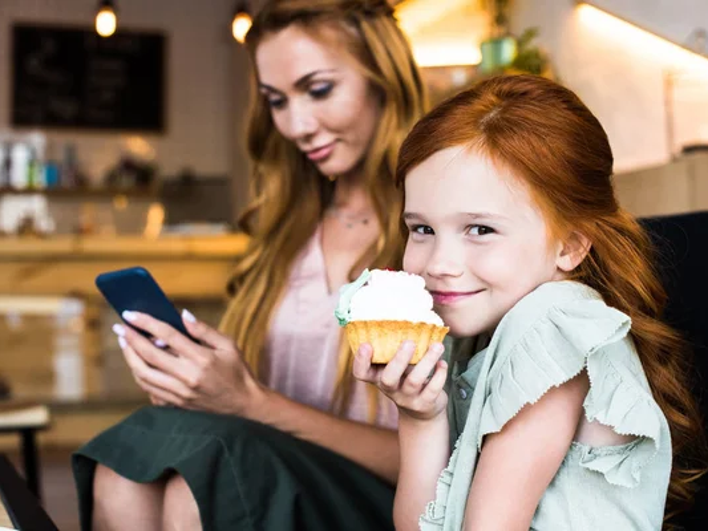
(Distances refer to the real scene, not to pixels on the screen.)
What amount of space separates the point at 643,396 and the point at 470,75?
10.2 ft

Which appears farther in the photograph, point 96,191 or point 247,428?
point 96,191

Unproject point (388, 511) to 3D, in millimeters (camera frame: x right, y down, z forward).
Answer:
(56, 402, 1592)

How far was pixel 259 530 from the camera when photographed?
139cm

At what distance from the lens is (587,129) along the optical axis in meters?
1.25

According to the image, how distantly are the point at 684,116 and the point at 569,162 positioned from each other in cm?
140

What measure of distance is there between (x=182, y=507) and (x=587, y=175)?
73cm

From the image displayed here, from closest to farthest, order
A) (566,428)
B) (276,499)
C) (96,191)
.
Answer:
(566,428)
(276,499)
(96,191)

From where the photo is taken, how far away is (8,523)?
1314 mm

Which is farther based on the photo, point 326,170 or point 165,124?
point 165,124

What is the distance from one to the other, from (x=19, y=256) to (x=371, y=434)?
4.00 metres

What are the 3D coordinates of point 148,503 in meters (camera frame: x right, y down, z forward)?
(-0.32, 0.37, 1.53)

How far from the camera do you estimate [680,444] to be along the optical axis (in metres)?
1.33

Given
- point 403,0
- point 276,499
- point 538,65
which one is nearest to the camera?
point 276,499

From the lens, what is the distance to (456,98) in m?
1.30

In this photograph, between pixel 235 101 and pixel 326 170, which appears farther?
pixel 235 101

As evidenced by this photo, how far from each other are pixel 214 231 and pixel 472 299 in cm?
464

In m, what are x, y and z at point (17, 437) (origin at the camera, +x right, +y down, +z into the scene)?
(-1.84, 0.94, 5.35)

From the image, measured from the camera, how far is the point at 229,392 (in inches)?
65.5

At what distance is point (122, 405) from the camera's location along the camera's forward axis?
5442 millimetres

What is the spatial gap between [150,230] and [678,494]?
5.87 m

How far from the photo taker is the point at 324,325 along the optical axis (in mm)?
2008

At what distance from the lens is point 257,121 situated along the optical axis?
2.14 metres
